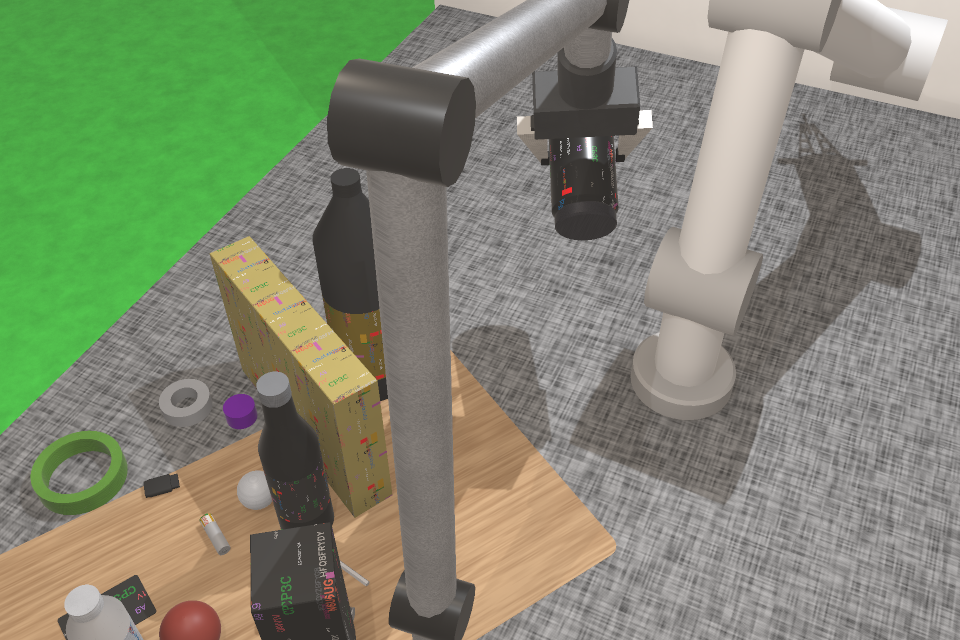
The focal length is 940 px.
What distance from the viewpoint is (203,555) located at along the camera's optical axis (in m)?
1.011

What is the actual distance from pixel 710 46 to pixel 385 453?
1057mm

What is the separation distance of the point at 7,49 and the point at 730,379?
308.6 centimetres

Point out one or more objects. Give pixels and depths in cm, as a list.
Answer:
- cap (240, 411): 112.1 cm

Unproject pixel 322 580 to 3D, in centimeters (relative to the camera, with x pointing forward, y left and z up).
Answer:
(76.5, 12.8, -21.2)

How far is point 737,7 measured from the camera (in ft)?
2.762

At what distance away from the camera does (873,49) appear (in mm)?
995

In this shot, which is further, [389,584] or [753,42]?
[389,584]

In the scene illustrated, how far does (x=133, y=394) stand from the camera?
1.169 m

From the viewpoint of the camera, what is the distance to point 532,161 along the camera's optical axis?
1.501 metres

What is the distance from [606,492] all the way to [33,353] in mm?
1734

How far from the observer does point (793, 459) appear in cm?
109.3

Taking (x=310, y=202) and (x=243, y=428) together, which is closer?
(x=243, y=428)

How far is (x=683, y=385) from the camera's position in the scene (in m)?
1.126

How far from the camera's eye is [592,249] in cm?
135.2

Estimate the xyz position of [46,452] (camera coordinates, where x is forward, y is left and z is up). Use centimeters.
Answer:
(107.8, 49.7, -15.2)

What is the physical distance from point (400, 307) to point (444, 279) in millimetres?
29

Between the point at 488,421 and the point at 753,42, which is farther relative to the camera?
the point at 488,421
